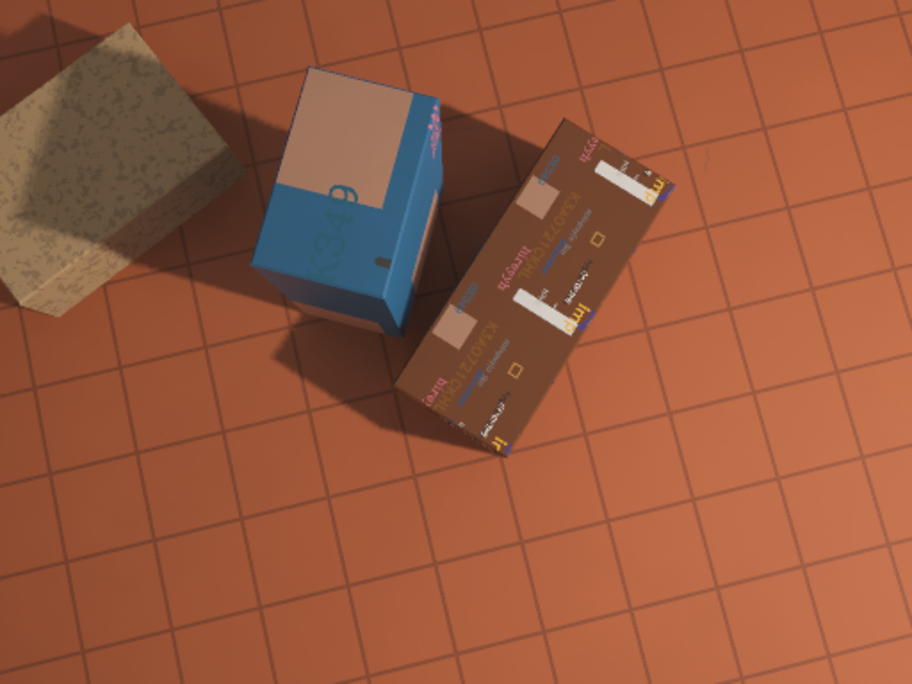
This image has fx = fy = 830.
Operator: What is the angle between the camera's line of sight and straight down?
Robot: 7 degrees
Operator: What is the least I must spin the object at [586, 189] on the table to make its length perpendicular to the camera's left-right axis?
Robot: 31 degrees
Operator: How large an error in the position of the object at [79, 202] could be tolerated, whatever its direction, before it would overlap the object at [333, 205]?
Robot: 3.9 cm
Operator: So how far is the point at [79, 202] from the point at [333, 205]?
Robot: 12.3 cm
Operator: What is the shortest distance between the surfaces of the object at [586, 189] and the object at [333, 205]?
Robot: 1.0 cm
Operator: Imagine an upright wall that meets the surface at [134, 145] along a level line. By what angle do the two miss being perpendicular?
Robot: 0 degrees
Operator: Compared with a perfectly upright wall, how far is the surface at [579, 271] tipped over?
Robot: 90 degrees
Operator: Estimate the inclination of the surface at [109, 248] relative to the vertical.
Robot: 1 degree
